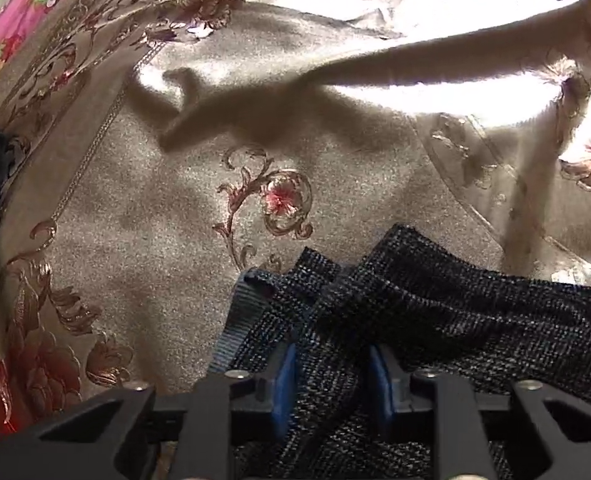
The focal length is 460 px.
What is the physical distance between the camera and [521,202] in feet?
0.697

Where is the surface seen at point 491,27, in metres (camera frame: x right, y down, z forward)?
(0.122, -0.136, 0.254)

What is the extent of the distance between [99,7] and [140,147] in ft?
0.683

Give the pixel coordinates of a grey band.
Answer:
[238,324]

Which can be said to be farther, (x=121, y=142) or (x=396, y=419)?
(x=121, y=142)

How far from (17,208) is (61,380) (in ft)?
0.413

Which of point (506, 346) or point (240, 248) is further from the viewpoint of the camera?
point (240, 248)

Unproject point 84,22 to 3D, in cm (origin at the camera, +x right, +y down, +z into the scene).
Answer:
(-19.7, -19.9, 36.3)

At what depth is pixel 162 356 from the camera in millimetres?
213

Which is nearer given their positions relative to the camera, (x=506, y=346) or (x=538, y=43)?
(x=506, y=346)

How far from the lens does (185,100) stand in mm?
275

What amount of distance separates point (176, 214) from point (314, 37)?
0.483 feet

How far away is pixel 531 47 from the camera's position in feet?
0.831

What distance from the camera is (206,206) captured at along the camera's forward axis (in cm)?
24.2

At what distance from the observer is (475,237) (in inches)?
8.14

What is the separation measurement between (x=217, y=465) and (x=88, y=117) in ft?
0.942

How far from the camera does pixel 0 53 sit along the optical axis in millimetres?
393

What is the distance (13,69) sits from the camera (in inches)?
14.53
